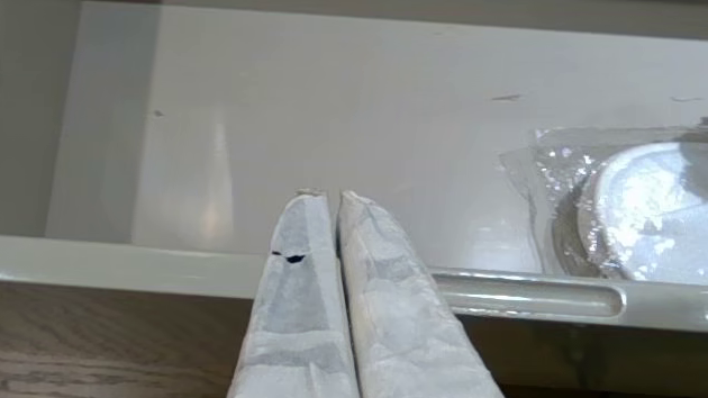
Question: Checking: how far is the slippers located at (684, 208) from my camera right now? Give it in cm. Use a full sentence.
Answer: From where the picture was taken, the slippers located at (684, 208) is about 52.6 centimeters away.

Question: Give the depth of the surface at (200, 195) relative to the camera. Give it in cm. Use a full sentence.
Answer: The surface at (200, 195) has a depth from the camera of 52.9 centimeters.

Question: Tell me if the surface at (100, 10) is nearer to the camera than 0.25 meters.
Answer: no

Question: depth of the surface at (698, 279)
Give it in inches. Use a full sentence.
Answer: Along the camera's viewing axis, the surface at (698, 279) is 20.2 inches out.

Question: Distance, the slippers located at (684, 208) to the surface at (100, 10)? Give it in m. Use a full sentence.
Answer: A straight line from the slippers located at (684, 208) to the surface at (100, 10) would be 0.453 meters long.

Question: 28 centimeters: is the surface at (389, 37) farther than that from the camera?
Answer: yes

